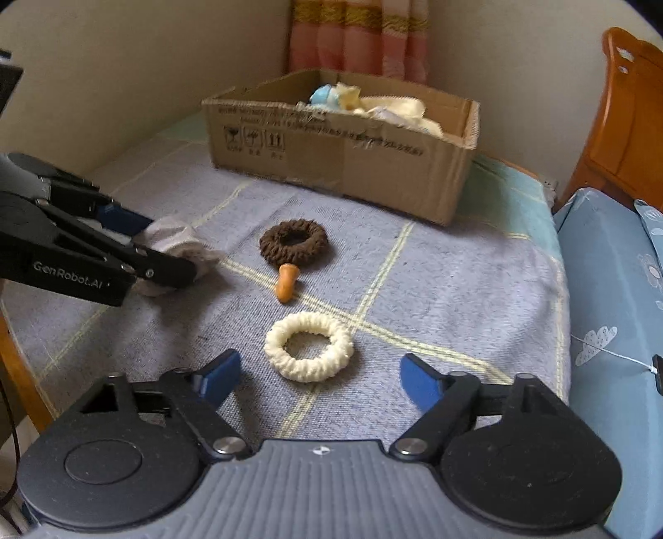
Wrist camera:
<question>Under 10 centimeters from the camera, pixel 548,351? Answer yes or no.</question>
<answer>No.</answer>
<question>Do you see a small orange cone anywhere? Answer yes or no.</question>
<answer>Yes.</answer>
